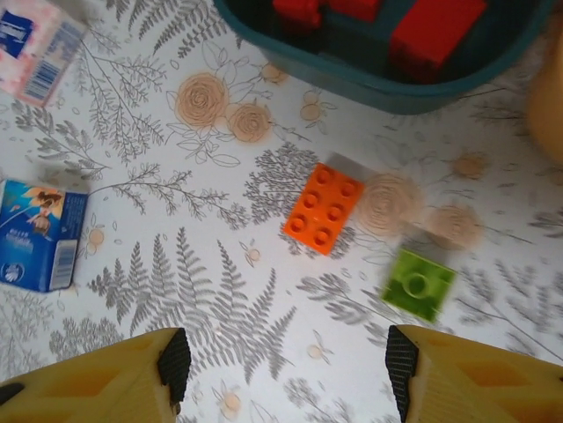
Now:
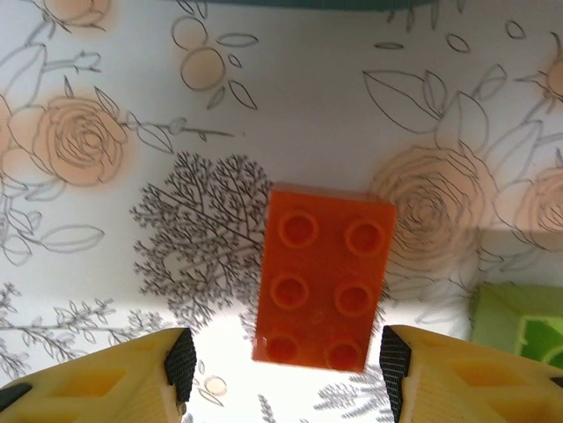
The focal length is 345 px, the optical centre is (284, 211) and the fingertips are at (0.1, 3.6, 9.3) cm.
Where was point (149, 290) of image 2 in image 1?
[246, 195]
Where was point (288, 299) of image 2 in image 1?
[308, 205]
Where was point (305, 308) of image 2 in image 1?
[314, 211]
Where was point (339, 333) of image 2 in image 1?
[324, 227]
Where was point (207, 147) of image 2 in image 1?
[299, 143]
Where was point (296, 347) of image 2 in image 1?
[302, 228]
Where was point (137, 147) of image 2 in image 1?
[270, 133]
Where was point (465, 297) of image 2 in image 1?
[391, 255]
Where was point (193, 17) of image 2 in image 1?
[315, 92]
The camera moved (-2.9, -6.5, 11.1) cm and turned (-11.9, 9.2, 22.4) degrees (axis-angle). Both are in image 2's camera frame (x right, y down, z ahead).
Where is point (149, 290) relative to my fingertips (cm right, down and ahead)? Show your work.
Match in image 1: (246, 195)
Lens distortion: small
With the camera's turn undone = (246, 195) rotated by (11.9, -9.2, -22.4) degrees = (170, 150)
Shift in y = 150 - 290 = -140 px
Pixels from centre = 150 - 211 = -61 px
Depth = (focal length * move down - pixels from centre * move ahead) / shift = (345 * (-6.5) - (-61) * 11.1) / (-140) = (-2242.5 - (-677.1)) / (-140) = -1565.4 / (-140) = 11.2 cm
Right of the camera = (x - centre x) * depth / focal length = (149 - 284) * 11.2 / 345 = -4.4 cm
Down from the camera = (y - centre y) * depth / focal length = (290 - 211) * 11.2 / 345 = 2.6 cm
From the fingertips = (right, down, depth) - fingertips = (-4.4, 2.6, 11.2) - (0.1, 3.6, 9.3) = (-4.5, -1.0, 1.9) cm
Between the fingers? no
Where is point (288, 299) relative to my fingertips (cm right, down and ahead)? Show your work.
Match in image 1: (308, 205)
Lens distortion: small
With the camera's turn undone = (308, 205) rotated by (11.9, -9.2, -22.4) degrees = (235, 135)
Shift in y = 135 - 299 = -164 px
Pixels from centre = 135 - 211 = -76 px
Depth = (focal length * move down - pixels from centre * move ahead) / shift = (345 * (-6.5) - (-76) * 11.1) / (-164) = (-2242.5 - (-843.6)) / (-164) = -1398.9 / (-164) = 8.5 cm
Right of the camera = (x - centre x) * depth / focal length = (288 - 284) * 8.5 / 345 = 0.1 cm
Down from the camera = (y - centre y) * depth / focal length = (299 - 211) * 8.5 / 345 = 2.2 cm
From the fingertips = (right, down, depth) - fingertips = (0.1, 2.2, 8.5) - (0.1, 3.6, 9.3) = (0.0, -1.4, -0.8) cm
Between the fingers? maybe
